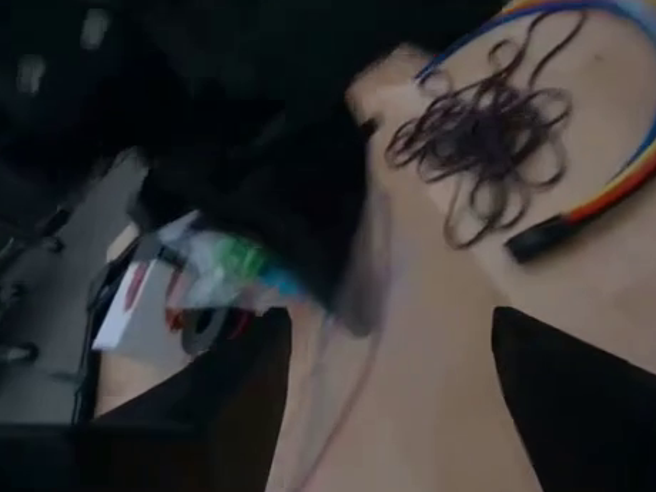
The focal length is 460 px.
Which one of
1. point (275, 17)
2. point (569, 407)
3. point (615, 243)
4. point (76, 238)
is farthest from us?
point (76, 238)

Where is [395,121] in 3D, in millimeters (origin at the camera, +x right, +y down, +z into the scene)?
(65, -118, 435)

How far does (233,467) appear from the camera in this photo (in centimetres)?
7.0

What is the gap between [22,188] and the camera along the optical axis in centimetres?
12.1

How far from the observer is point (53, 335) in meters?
2.94

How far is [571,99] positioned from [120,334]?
0.43 m

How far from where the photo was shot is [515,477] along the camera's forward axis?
0.23 m

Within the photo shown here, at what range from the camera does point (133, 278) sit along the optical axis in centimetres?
49.2

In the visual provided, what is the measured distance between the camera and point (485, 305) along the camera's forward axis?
0.928 ft

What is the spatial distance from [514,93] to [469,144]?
0.05 meters

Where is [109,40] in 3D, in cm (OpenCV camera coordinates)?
(-5.4, -5.1, 11.7)

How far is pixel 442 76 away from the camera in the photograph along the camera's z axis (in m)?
0.42

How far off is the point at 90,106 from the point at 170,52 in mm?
29

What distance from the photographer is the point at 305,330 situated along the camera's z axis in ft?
1.26

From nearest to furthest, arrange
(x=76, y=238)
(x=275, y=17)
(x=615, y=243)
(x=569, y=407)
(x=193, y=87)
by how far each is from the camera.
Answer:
(x=569, y=407) < (x=275, y=17) < (x=193, y=87) < (x=615, y=243) < (x=76, y=238)

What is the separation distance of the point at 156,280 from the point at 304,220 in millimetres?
365

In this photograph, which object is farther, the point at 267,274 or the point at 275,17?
the point at 267,274

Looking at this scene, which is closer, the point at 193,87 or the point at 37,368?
the point at 193,87

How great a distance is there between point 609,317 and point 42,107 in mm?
254

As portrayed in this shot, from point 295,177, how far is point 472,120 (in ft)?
0.85

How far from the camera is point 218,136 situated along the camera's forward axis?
0.488 feet

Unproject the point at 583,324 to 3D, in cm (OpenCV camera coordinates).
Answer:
(13.7, 4.2, 23.7)

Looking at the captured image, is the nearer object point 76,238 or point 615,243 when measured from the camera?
point 615,243
